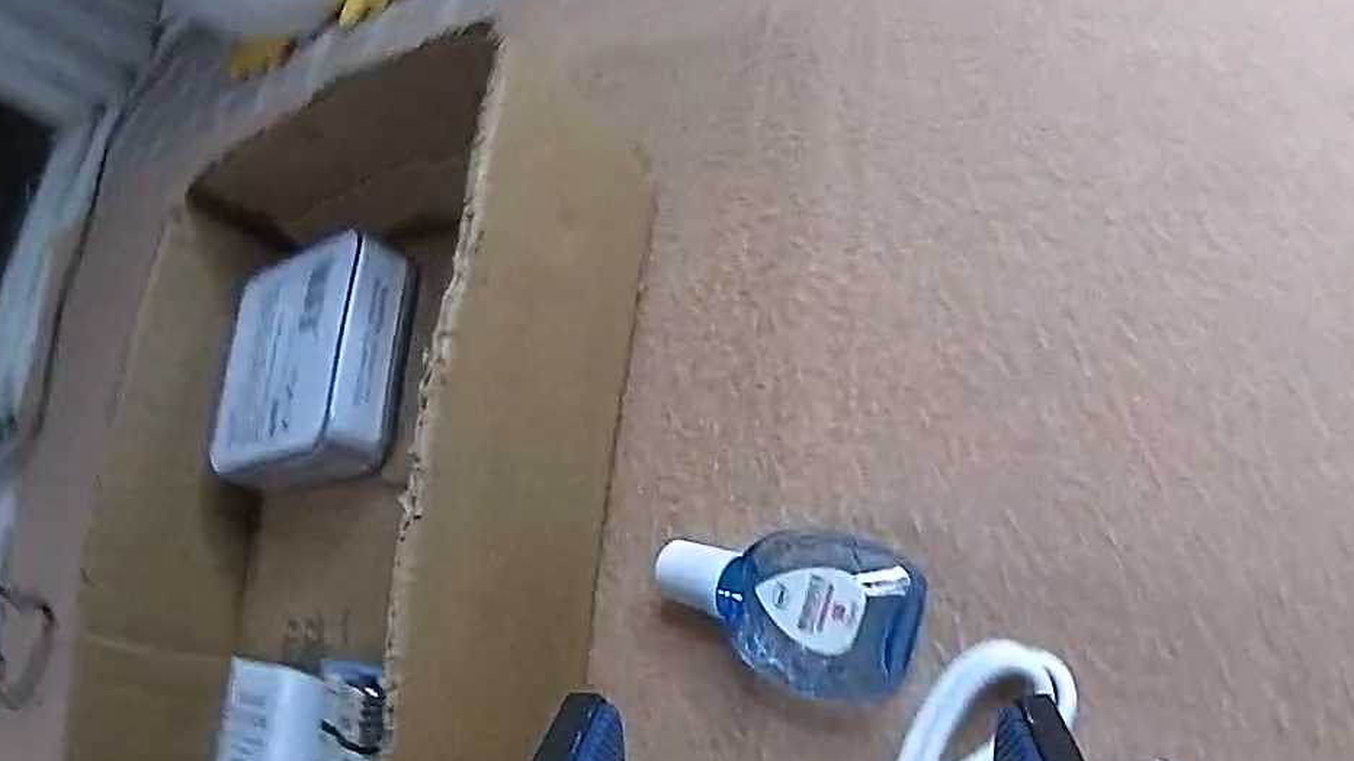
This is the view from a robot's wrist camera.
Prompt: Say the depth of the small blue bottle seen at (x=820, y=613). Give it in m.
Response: Approx. 0.16 meters

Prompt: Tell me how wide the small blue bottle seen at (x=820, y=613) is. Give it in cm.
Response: Approx. 3 centimeters

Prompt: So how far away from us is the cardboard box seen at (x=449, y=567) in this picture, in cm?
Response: Approx. 15 centimeters

